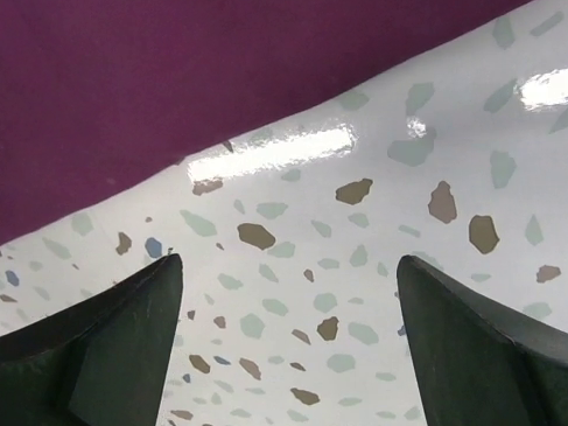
**Question:** How much greater is the camera distance to the spot at (350,238) than to the spot at (505,214), in m?
**Answer:** 0.033

**Question:** is the camera less than 0.3 meters away from the spot at (265,32)
**Answer:** yep

**Question:** Does the spot at (277,307) lie farther from the camera than the spot at (455,67)?
**Answer:** yep

**Question:** For this image, determine the depth of the spot at (330,405). In m, please.
**Answer:** 0.299

